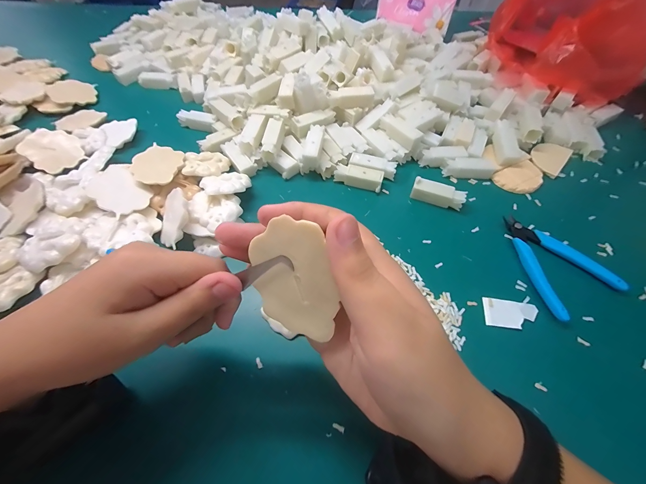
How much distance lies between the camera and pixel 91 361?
13.5 cm

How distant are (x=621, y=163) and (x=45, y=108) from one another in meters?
0.857

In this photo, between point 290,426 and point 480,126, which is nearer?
point 290,426

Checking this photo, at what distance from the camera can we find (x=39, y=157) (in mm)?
352

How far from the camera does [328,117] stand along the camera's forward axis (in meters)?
0.379

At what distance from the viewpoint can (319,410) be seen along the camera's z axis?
221 millimetres

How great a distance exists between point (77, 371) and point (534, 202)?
17.85 inches

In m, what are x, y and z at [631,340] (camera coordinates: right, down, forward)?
(0.282, 0.090, 0.250)

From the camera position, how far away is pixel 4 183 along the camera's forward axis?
0.325 meters

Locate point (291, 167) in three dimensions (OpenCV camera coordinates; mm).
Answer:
(-40, -97, 353)

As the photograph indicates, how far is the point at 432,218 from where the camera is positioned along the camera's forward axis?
328 mm

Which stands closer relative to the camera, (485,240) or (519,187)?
(485,240)

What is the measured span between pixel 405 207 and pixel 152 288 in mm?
281

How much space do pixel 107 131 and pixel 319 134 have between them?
31.4 cm

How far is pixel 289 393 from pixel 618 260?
1.213 ft

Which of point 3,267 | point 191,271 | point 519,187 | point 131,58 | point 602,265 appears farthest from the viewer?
point 131,58

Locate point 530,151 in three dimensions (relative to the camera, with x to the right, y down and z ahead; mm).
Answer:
(294, -129, 387)

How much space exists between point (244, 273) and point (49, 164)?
1.284ft

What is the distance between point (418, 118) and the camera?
371mm

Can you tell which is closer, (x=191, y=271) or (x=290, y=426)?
(x=191, y=271)

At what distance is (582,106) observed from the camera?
0.418 meters

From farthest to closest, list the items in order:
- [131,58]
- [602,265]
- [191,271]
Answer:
[131,58]
[602,265]
[191,271]

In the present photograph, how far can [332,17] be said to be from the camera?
494mm
